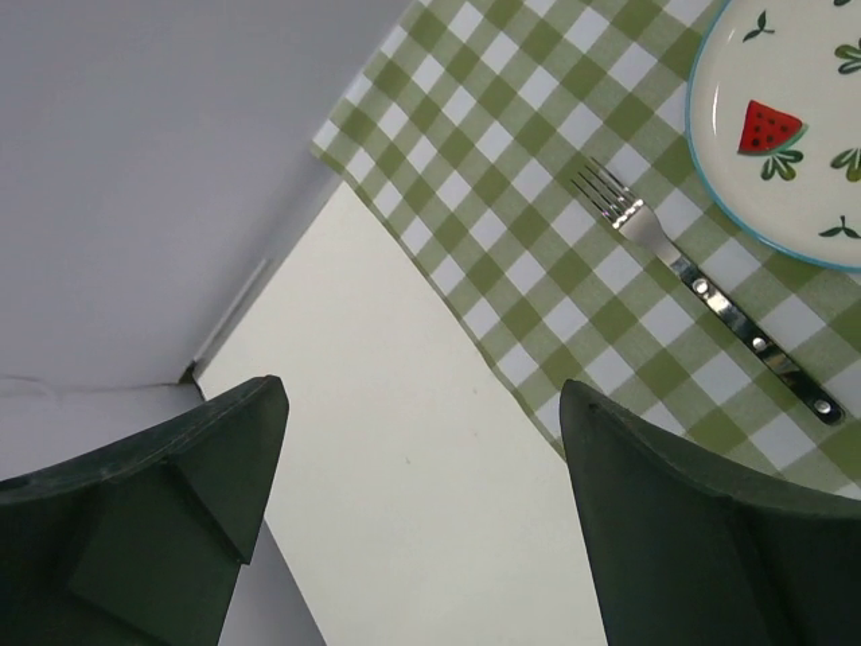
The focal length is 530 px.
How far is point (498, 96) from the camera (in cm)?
41.4
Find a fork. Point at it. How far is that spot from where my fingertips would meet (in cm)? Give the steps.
Where the fingertips would meet: pixel (420, 385), depth ≈ 15.0 cm
Fork: pixel (620, 207), depth ≈ 35.9 cm
Ahead = object depth − fingertip depth = 35.9 − 15.0 = 20.9 cm
Right of the fingertips ≈ 13.1 cm
Down from the fingertips ≈ -9.8 cm
Distance = √(ahead² + right² + down²) = √(20.9² + 13.1² + (-9.8)²) = 26.5 cm
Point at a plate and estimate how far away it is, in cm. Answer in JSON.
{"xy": [775, 80], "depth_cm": 30.6}
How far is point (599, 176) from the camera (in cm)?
36.6
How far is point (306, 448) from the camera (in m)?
0.524
